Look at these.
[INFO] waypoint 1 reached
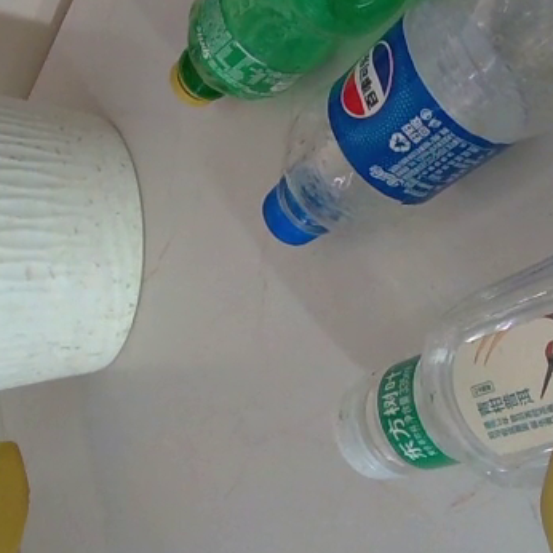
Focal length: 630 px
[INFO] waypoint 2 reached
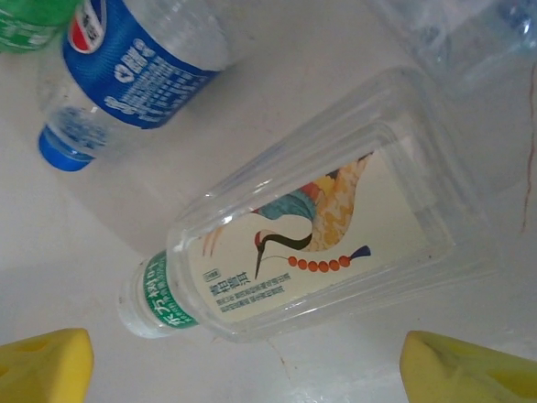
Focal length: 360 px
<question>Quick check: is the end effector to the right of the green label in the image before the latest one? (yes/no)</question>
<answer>No.</answer>
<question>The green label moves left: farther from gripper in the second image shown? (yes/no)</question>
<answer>Yes.</answer>
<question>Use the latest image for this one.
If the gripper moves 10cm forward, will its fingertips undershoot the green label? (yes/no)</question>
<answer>No.</answer>
